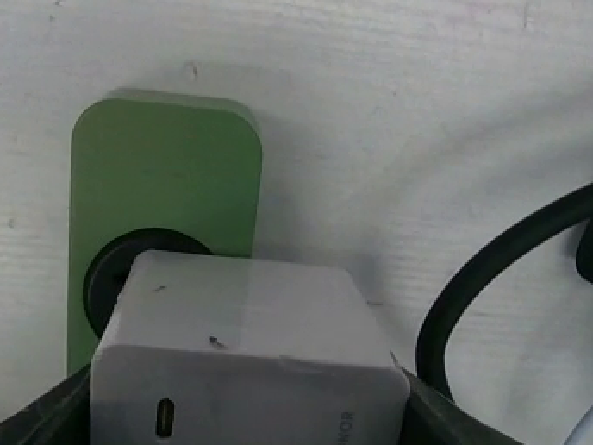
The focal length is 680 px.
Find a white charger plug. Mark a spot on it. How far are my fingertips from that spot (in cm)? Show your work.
Where the fingertips would meet: pixel (245, 382), depth: about 14.9 cm
White charger plug: pixel (247, 376), depth: about 11.5 cm
Ahead = object depth - fingertip depth = 11.5 - 14.9 = -3.4 cm
Right of the fingertips: about 0.1 cm
Down from the fingertips: about -0.5 cm
Total distance = sqrt(ahead^2 + right^2 + down^2) = sqrt((-3.4)^2 + 0.1^2 + (-0.5)^2) = 3.4 cm
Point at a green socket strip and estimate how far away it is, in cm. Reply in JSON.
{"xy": [162, 161], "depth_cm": 16.1}
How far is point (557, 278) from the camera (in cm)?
19.9
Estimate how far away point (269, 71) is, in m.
0.18
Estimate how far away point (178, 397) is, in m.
0.12
